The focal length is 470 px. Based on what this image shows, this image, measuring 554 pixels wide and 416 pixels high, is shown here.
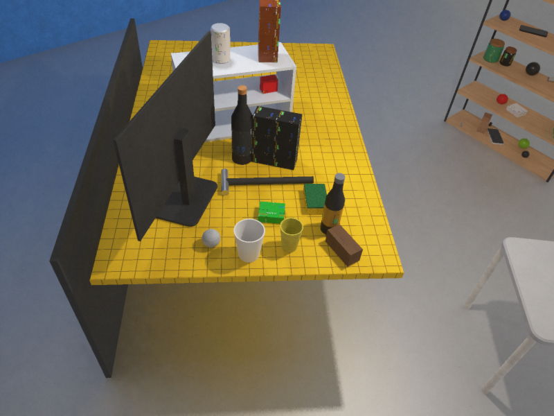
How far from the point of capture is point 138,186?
1.221 metres

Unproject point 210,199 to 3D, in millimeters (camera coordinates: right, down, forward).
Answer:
(-225, -29, 1592)

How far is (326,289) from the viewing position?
83.71 inches

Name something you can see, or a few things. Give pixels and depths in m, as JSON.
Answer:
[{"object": "bottle", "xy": [242, 130], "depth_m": 1.614}, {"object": "cup", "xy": [291, 228], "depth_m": 1.454}, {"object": "box", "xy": [271, 212], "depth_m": 1.531}, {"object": "sponge", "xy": [314, 197], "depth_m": 1.579}]

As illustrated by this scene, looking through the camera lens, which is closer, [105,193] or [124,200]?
[124,200]

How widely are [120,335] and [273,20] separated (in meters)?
1.355

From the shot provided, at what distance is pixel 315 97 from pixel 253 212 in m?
0.750

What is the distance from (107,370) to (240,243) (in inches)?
32.62

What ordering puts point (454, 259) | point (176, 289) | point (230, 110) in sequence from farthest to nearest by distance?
point (454, 259) > point (176, 289) > point (230, 110)

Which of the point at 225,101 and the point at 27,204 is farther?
the point at 27,204

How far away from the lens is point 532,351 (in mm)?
1968

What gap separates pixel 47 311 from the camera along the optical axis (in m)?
1.970

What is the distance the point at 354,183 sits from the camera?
169.4cm

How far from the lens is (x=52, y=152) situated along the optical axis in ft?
8.733

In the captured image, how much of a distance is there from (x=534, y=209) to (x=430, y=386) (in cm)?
129.2

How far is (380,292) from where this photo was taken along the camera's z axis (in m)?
2.130

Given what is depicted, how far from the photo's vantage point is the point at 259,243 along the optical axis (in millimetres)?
1360

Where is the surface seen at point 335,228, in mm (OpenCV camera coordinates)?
(183, 64, 1462)
